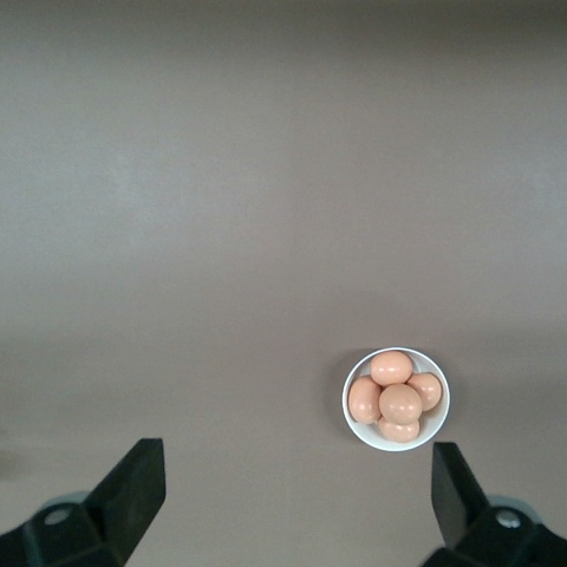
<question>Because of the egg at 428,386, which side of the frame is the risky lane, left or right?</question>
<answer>right</answer>
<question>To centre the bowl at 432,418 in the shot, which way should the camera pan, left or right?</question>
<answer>right</answer>
